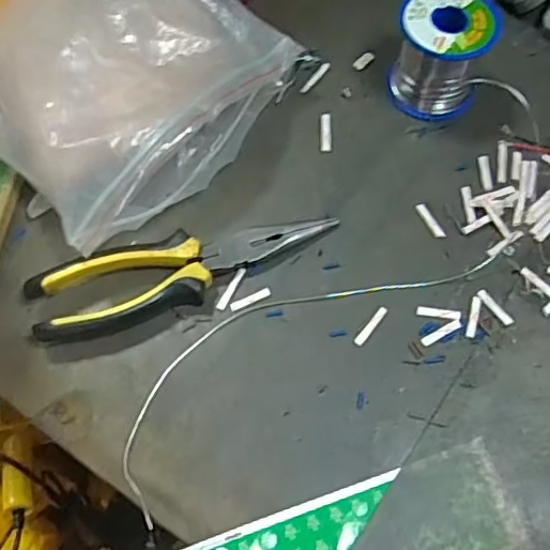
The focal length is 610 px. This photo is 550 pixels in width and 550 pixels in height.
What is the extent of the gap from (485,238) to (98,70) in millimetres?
268

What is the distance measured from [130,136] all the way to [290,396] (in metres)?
0.180

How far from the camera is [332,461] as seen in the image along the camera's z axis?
34.3 centimetres

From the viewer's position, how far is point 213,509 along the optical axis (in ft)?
1.090

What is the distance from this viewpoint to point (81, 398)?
360 millimetres

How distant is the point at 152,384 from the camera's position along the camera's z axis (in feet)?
1.189

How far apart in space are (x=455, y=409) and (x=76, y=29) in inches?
12.67

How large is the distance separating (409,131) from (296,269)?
0.140m

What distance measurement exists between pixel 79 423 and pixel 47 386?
3.1cm

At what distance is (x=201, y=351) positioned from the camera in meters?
0.372

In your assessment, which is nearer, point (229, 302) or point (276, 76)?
point (229, 302)

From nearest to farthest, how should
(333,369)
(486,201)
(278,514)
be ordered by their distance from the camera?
(278,514) < (333,369) < (486,201)

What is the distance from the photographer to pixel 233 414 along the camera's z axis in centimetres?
35.4

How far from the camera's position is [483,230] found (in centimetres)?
40.5

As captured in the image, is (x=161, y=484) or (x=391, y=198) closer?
(x=161, y=484)

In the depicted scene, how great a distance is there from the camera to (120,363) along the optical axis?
1.211 feet

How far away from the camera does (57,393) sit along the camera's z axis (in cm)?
36.1

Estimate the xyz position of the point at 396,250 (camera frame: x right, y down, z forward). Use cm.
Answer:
(8.0, -1.6, 39.8)

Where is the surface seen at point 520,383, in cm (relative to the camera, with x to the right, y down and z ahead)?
(14.7, 6.5, 35.9)

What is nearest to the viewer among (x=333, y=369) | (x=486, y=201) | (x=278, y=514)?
(x=278, y=514)

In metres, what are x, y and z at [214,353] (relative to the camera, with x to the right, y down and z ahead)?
(-0.037, 0.048, 0.371)

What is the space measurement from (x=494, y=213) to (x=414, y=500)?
194 mm
